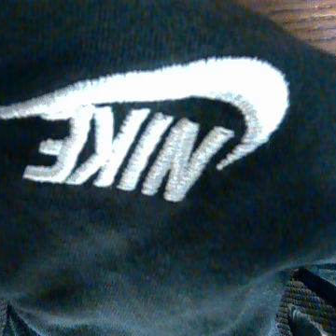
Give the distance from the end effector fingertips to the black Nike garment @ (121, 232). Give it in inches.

about 1.1 inches

